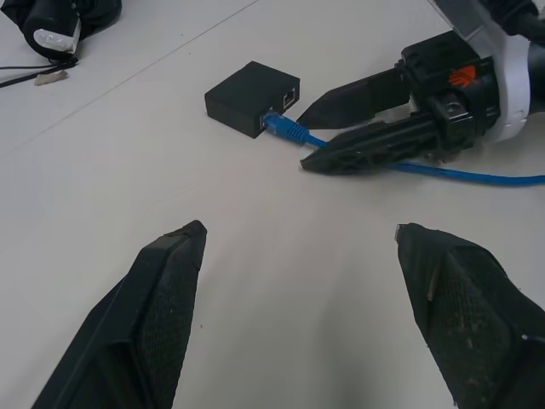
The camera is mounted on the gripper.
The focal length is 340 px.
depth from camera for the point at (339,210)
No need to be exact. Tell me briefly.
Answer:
About 19 cm from the camera.
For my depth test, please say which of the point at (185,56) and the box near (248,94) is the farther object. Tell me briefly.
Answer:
My answer is the point at (185,56).
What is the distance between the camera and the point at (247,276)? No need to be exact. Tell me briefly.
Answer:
17 cm from the camera.
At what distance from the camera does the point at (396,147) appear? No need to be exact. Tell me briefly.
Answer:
18 cm or so.
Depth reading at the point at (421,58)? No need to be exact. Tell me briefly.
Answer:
Roughly 19 cm.
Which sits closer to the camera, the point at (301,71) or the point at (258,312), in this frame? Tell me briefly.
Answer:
Should be the point at (258,312).
